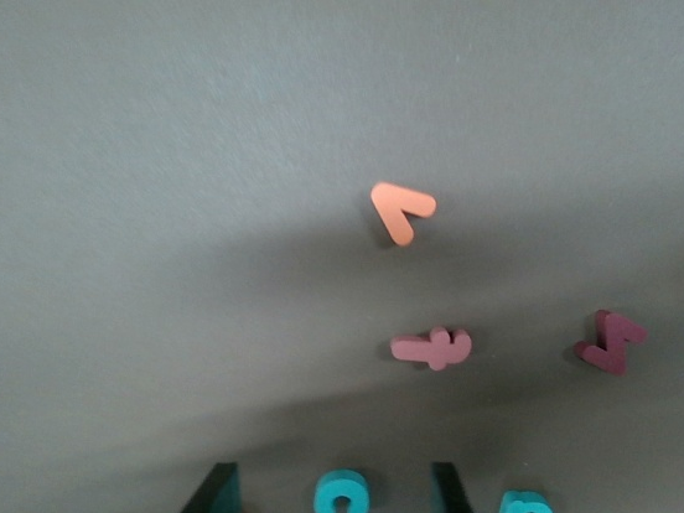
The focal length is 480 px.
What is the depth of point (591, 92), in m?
0.191
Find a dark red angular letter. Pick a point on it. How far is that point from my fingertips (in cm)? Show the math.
Where the fingertips would meet: pixel (334, 484), depth ≈ 16.4 cm
Dark red angular letter: pixel (609, 341), depth ≈ 20.8 cm
Forward = object depth - fingertip depth = 20.8 - 16.4 = 4.4 cm
Right of the fingertips ≈ 11.7 cm
Down from the fingertips ≈ -4.5 cm
Total distance = sqrt(forward^2 + right^2 + down^2) = sqrt(4.4^2 + 11.7^2 + (-4.5)^2) = 13.3 cm
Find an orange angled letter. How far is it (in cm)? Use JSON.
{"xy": [392, 200], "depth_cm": 18.9}
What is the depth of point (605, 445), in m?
0.226
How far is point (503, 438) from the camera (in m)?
0.222
